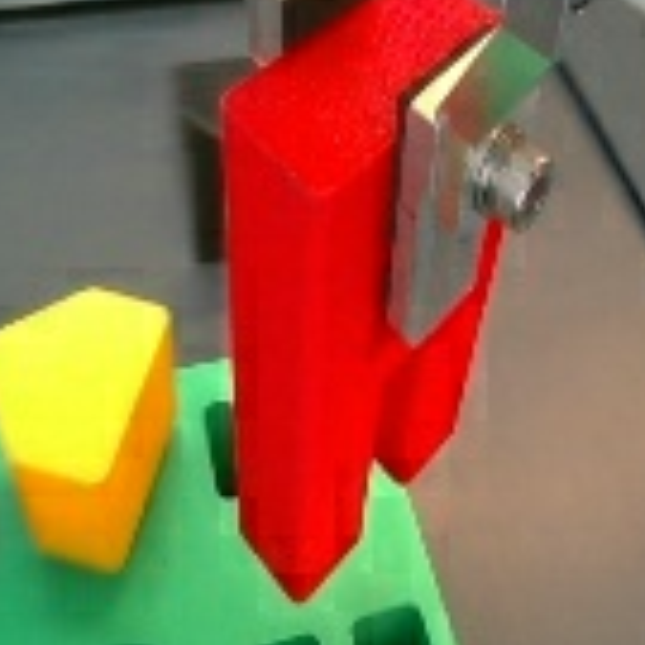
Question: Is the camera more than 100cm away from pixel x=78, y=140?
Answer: No.

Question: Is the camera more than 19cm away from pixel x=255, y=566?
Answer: Yes.

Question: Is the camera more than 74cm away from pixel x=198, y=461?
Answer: No.

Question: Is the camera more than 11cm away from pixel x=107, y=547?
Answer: Yes.

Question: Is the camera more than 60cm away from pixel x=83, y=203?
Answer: No.

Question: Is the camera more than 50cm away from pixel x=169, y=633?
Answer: No.

